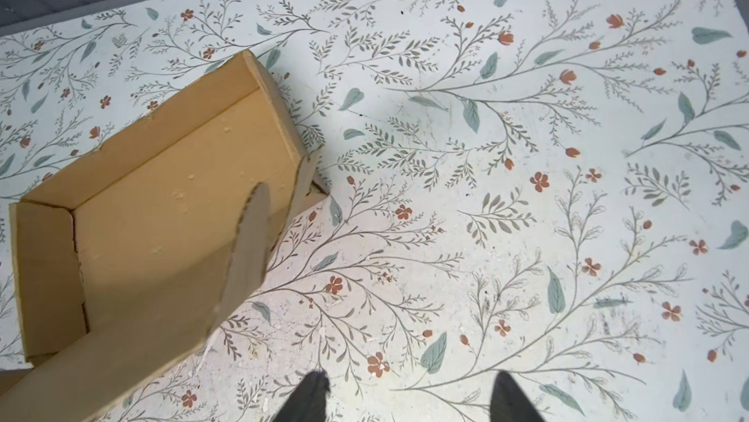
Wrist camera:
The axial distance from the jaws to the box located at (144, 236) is 10 in.
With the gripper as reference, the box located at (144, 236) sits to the left.
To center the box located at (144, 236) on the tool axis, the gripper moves 11 in left and 5 in down.
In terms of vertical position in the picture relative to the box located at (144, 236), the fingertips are further down.
